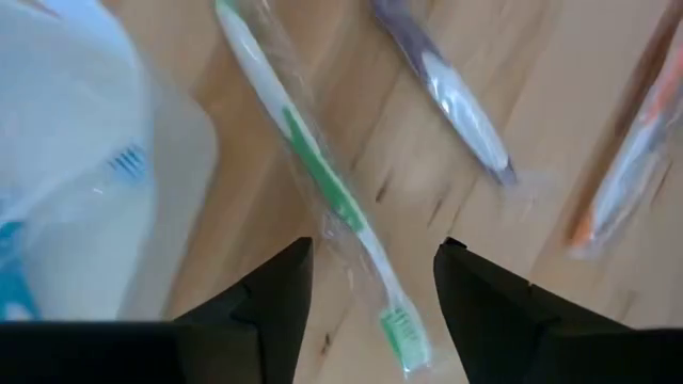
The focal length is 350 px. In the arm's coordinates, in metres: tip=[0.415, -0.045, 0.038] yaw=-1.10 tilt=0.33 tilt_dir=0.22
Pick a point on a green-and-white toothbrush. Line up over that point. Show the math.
Green-and-white toothbrush: pixel (319, 182)
Going straight down, the gripper lands at: (357, 232)
Offset right in the picture ≈ -0.016 m
Offset up in the picture ≈ 0.022 m
Picture right, in the arm's axes = (cos(yaw), sin(yaw)) = (cos(-1.10), sin(-1.10)) = (0.454, -0.891)
Picture up, in the arm's axes = (-sin(yaw), cos(yaw)) = (0.891, 0.454)
Move = offset right × picture right + offset up × picture up = -0.016 × (0.454, -0.891) + 0.022 × (0.891, 0.454) = (0.012, 0.024) m
Target = tip + move = (0.415, -0.045) + (0.012, 0.024) = (0.427, -0.021) m
Distance to move = √(0.012² + 0.024²) = 0.027 m
Lined up before moving (within 0.02 m)? 0.027 ≥ 0.02, so no
